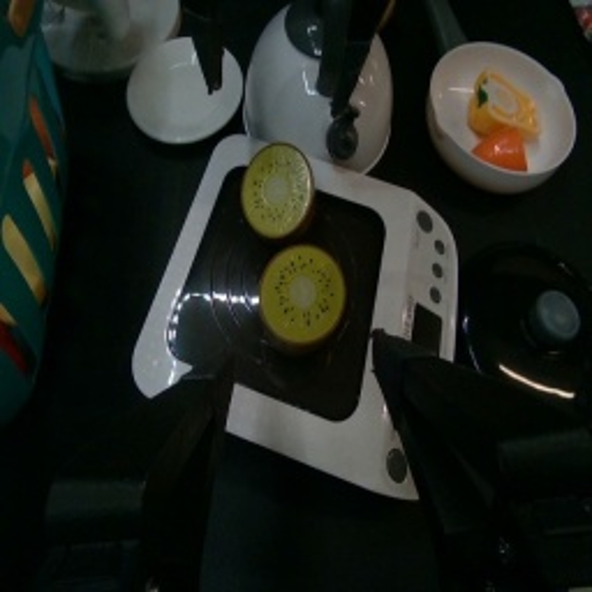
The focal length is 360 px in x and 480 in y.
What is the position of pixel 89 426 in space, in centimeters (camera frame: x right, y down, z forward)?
(-13.0, 6.0, 22.4)

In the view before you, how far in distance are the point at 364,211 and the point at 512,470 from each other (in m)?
0.200

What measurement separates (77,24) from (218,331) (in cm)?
29.2

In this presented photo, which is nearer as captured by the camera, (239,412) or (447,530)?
(447,530)

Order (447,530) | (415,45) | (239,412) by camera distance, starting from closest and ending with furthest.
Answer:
(447,530) < (239,412) < (415,45)

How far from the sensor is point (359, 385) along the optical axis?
0.692ft

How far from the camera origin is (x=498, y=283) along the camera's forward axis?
0.268 metres

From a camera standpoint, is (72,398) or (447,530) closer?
(447,530)

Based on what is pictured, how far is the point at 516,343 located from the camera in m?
0.246

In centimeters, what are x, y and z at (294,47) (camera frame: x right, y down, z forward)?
(-0.2, -14.0, 26.8)

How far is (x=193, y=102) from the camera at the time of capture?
327mm

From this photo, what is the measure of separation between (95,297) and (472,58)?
35.9 centimetres

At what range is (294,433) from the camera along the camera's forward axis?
19.8 cm

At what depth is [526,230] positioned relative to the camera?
30.4 cm

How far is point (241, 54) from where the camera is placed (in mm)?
367

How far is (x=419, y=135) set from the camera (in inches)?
13.35

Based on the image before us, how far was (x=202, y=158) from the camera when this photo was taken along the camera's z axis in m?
0.306

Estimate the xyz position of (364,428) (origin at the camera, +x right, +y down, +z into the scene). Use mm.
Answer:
(37, 54, 200)

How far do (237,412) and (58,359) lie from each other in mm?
131

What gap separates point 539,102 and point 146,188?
1.157 feet

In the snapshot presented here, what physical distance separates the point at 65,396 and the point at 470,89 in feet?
1.272

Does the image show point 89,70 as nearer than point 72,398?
No

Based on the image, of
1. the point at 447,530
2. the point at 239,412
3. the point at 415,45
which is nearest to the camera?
the point at 447,530
